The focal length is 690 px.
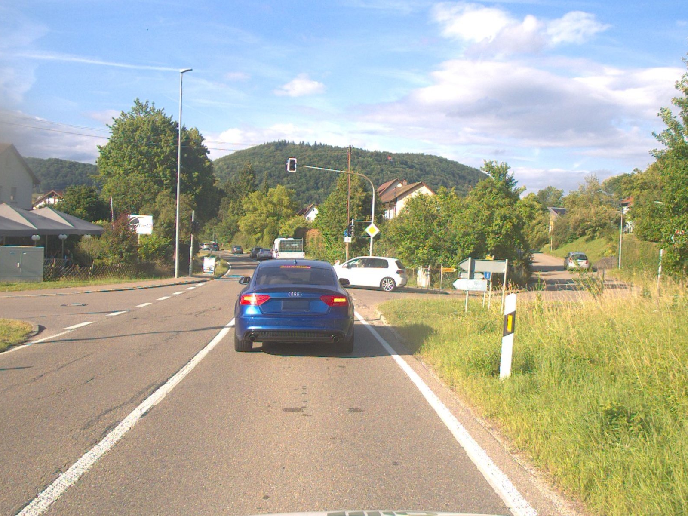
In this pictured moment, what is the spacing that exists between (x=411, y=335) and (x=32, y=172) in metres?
57.6

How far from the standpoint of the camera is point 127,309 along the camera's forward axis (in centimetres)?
1961

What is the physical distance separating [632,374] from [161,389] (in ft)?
17.4

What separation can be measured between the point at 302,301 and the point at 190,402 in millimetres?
3053

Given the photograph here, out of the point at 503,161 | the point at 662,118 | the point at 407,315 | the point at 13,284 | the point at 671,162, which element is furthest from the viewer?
the point at 503,161

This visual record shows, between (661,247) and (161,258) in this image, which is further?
(161,258)

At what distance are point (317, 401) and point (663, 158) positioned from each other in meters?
15.0

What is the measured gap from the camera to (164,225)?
53803mm

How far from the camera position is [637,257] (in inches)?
1955

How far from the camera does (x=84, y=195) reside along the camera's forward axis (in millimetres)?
55490

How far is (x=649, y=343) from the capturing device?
27.6 ft

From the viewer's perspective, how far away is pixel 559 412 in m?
5.94

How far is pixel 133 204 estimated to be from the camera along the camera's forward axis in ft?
207

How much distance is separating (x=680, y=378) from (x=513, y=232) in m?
30.2

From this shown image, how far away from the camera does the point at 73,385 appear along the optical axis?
8.02 metres

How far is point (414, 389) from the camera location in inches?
313

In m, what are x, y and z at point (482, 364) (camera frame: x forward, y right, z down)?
(8.83, 1.76, 1.30)

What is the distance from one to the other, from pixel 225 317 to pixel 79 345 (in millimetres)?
5074

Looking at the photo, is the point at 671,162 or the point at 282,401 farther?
the point at 671,162

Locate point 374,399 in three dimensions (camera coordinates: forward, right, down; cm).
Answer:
(737, 33, 143)

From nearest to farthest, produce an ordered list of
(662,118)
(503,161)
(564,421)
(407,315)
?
(564,421), (407,315), (662,118), (503,161)

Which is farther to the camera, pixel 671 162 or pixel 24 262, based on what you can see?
pixel 24 262

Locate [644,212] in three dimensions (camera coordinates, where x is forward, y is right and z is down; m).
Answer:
(20.11, 8.73, -1.25)
